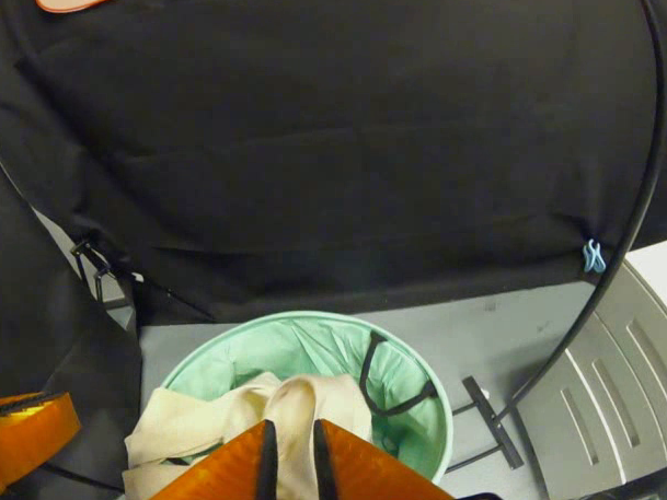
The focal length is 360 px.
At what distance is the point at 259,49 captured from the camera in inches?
21.33

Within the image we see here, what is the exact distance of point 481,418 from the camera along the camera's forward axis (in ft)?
2.671

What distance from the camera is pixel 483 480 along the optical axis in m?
0.656

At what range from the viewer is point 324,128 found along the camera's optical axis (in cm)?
67.9

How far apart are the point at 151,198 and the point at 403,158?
585mm

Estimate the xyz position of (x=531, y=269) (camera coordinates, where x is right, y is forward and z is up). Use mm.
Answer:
(713, 1105, -69)

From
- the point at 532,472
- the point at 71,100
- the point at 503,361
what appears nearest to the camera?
the point at 71,100

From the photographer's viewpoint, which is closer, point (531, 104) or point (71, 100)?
point (71, 100)

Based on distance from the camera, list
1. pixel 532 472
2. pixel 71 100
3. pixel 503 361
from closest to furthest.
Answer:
pixel 71 100 → pixel 532 472 → pixel 503 361

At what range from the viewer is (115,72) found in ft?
1.651

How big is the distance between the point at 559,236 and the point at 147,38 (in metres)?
1.289

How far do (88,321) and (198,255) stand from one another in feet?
1.260

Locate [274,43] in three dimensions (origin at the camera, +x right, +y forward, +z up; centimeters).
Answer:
(-9.2, 53.7, 43.8)

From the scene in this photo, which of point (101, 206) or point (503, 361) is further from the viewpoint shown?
point (503, 361)

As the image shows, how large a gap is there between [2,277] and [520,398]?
4.058 ft

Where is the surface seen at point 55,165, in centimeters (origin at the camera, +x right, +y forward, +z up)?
(-61.4, 58.3, 23.1)

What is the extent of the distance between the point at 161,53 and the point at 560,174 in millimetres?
1042

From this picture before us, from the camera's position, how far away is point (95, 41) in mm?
440

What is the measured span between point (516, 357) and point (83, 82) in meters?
1.409

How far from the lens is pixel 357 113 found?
2.188ft

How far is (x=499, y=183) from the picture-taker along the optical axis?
836 mm

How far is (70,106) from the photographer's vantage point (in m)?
0.522
